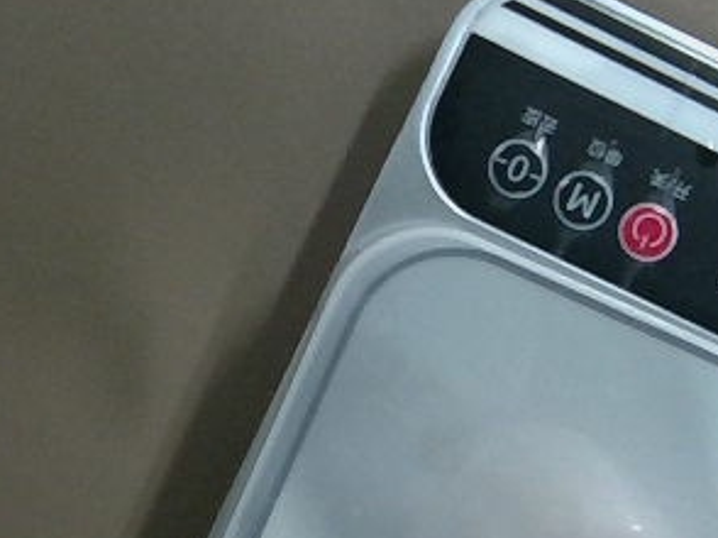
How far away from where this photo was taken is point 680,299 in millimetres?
252

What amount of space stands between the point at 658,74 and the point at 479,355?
7.5cm

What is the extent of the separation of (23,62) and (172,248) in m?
0.054

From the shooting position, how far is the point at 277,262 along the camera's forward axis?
0.867 ft

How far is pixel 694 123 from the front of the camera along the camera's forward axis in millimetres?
254

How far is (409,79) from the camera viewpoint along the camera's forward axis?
10.45 inches

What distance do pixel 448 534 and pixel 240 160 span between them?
97mm

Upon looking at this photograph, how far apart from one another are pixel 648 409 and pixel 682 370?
0.038 ft

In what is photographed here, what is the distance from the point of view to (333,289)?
0.251m

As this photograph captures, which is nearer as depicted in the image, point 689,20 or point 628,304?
point 628,304

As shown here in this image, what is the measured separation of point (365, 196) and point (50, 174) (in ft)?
0.237

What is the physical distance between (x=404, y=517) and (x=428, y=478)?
0.010 m

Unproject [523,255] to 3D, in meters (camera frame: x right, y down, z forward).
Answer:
(0.036, -0.003, 0.250)

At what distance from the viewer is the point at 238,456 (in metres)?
0.264

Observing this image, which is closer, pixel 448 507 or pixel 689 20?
pixel 448 507

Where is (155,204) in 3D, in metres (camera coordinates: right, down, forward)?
(-0.047, -0.015, 0.263)

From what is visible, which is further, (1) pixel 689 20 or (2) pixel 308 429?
(1) pixel 689 20

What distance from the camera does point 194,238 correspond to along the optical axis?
26.3 cm

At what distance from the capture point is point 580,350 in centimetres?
25.1

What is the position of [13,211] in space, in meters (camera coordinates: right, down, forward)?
(-0.079, -0.013, 0.260)

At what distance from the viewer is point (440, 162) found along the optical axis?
25.0 centimetres
